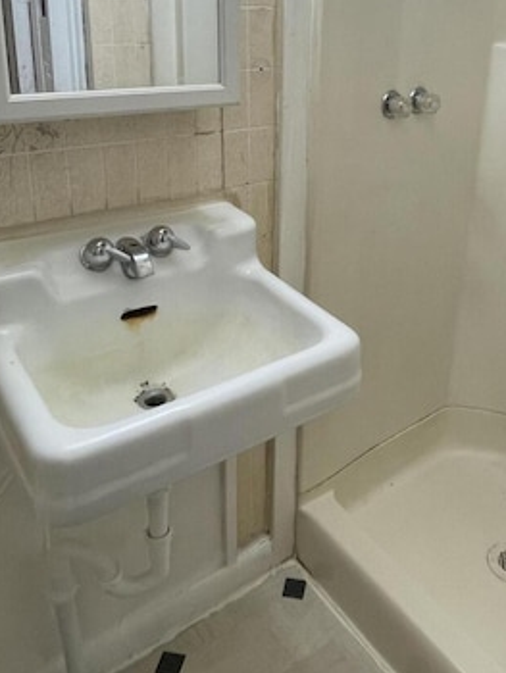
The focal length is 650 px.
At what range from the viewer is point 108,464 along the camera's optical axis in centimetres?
90

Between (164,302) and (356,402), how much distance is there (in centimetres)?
75

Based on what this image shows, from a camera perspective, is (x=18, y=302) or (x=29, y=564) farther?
(x=29, y=564)

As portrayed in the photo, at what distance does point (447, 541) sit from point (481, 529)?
0.11 metres

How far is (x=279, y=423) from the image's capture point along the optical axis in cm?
104

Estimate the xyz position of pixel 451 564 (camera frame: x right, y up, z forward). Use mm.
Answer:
(519, -551, 1758)

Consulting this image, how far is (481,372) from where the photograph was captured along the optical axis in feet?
6.51

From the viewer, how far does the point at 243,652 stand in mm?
1673

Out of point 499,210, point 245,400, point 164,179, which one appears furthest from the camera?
point 499,210

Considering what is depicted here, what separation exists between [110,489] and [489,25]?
1.38m

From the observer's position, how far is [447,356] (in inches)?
77.6

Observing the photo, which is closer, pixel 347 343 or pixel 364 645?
pixel 347 343

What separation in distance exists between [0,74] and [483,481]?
1684 mm

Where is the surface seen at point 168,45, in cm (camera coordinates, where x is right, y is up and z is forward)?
(-15, 52, 108)

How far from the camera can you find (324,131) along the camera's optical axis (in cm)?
134

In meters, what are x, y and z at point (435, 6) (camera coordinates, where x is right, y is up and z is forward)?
(0.43, 0.78, 1.36)

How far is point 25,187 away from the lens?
112cm

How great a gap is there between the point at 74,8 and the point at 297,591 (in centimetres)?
144

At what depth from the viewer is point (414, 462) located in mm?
2006

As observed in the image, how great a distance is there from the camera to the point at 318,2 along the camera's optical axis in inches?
46.4

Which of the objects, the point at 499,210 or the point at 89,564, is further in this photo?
the point at 499,210

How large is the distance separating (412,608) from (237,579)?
465mm

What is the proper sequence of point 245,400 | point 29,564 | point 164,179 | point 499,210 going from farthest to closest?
1. point 499,210
2. point 29,564
3. point 164,179
4. point 245,400
